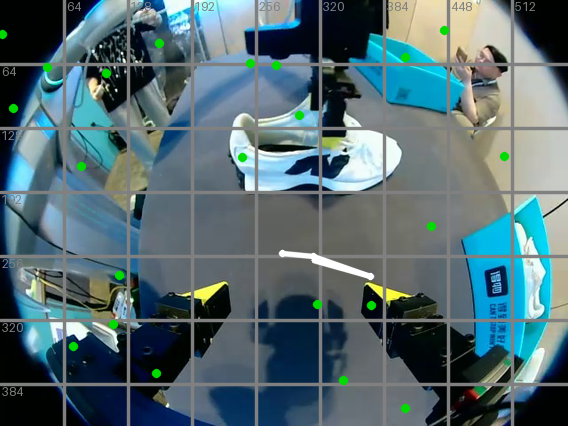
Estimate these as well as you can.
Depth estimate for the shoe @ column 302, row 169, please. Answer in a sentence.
The shoe @ column 302, row 169 is at a depth of 0.259 meters.

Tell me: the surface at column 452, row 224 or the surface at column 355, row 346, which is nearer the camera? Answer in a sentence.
Of the two, the surface at column 452, row 224 and the surface at column 355, row 346, the one nearest the camera is the surface at column 355, row 346.

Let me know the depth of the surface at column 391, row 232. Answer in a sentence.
Relative to the camera, the surface at column 391, row 232 sits at a depth of 0.280 meters.

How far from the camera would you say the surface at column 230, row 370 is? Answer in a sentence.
The surface at column 230, row 370 lies at roughly 0.204 meters from the camera.

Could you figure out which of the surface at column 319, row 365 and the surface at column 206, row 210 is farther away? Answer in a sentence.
Comparing how far the surface at column 319, row 365 and the surface at column 206, row 210 are from the camera, the farther is the surface at column 206, row 210.

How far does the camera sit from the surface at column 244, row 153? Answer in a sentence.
From the viewpoint of this photo, the surface at column 244, row 153 is 0.230 meters away.

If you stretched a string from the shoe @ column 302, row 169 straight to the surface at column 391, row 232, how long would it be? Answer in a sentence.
The distance of the shoe @ column 302, row 169 from the surface at column 391, row 232 is about 0.178 meters.

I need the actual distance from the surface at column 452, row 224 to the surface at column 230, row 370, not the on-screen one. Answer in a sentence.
The actual distance between the surface at column 452, row 224 and the surface at column 230, row 370 is close to 0.480 meters.

